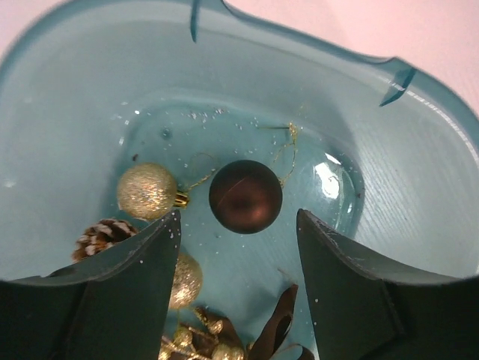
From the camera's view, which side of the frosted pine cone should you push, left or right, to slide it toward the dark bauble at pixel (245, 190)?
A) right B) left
B) left
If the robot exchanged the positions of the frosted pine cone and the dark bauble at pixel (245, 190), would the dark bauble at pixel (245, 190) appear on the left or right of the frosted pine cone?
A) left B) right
A) left
